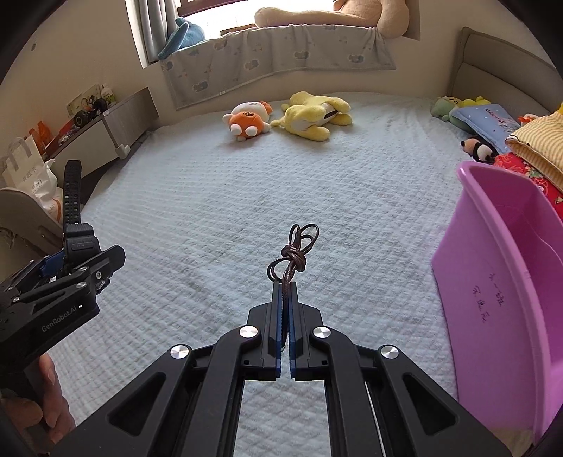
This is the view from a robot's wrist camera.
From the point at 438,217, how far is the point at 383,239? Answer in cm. 16.2cm
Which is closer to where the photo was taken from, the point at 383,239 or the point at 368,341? the point at 368,341
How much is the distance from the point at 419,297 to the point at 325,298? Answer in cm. 15.4cm
